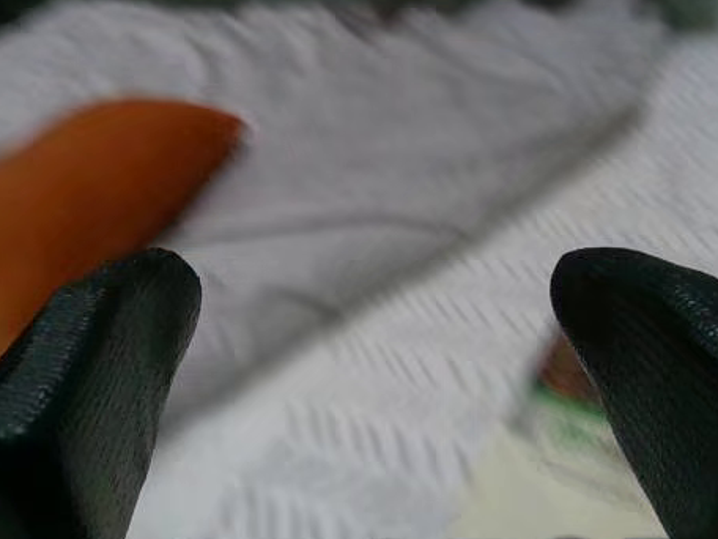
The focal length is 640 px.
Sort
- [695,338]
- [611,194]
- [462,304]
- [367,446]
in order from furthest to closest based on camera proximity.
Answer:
[611,194], [462,304], [367,446], [695,338]

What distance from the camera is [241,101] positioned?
887 millimetres

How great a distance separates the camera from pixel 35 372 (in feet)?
0.209

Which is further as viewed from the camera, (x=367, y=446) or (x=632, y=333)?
(x=367, y=446)

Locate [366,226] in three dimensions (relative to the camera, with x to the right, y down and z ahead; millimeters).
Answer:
(7, -39, 568)

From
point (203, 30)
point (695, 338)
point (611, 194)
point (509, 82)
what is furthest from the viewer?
point (203, 30)

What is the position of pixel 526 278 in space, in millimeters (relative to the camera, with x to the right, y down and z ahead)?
(142, 7, 545)

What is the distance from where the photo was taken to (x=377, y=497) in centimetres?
40.1

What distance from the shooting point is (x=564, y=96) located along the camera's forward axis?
2.521ft

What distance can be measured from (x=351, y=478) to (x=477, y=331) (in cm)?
15.5

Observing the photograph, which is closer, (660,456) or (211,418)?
(660,456)

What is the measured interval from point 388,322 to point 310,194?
0.592 feet

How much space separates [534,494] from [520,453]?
29 mm

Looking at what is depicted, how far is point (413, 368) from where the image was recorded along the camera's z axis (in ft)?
1.569

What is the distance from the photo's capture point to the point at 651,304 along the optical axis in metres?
0.079

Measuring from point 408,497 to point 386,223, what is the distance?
0.250 metres

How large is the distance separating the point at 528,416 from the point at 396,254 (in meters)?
0.181

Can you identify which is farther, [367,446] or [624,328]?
[367,446]

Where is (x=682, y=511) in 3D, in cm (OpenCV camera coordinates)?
(3.8, 2.8, 7.8)

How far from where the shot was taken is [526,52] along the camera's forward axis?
0.870 m

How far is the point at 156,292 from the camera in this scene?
8.7 cm

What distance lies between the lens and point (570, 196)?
63.6 centimetres
